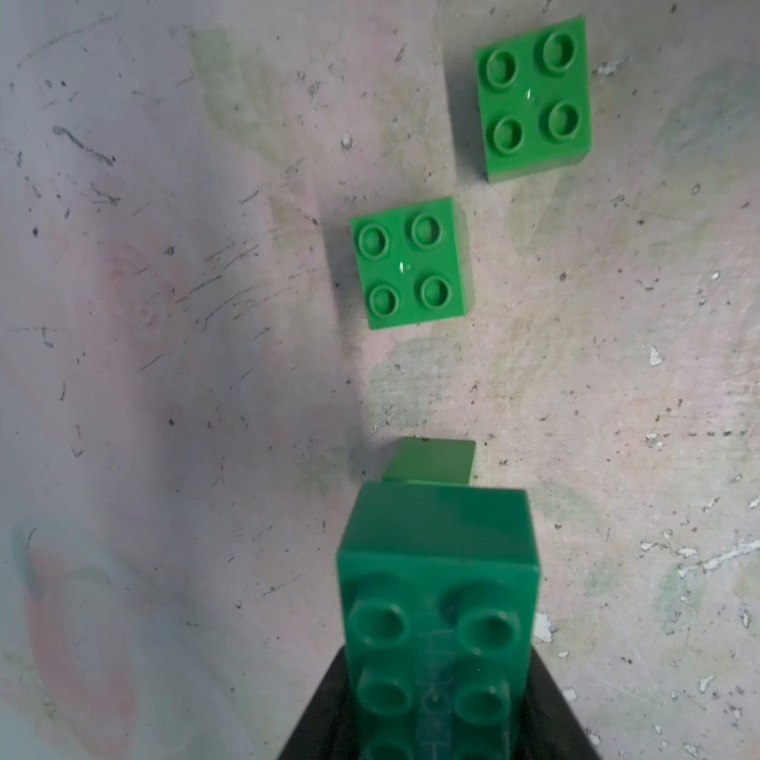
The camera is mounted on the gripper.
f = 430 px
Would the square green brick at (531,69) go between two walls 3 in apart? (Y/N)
Y.
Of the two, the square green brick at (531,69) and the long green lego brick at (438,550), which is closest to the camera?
long green lego brick
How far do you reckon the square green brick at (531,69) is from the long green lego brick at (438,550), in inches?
4.9
